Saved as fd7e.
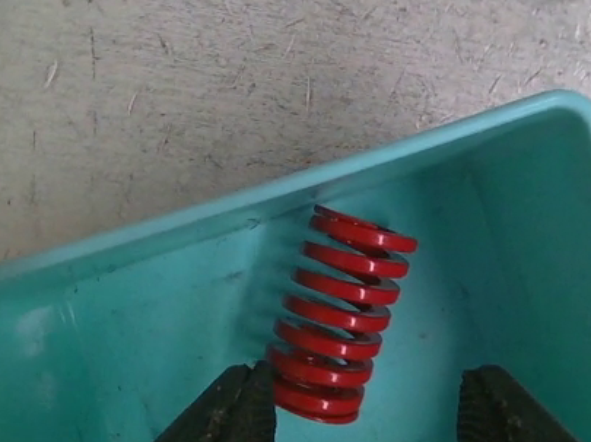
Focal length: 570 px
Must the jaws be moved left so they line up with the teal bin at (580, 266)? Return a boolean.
False

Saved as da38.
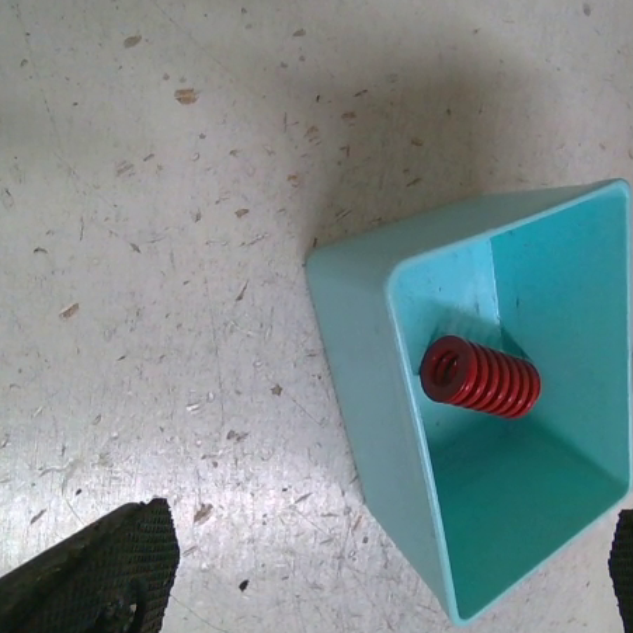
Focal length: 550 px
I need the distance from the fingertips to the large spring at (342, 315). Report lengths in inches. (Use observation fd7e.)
1.8 inches.

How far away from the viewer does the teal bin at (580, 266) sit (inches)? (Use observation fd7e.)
4.8 inches.

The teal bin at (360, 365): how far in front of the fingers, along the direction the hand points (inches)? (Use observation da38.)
3.7 inches.

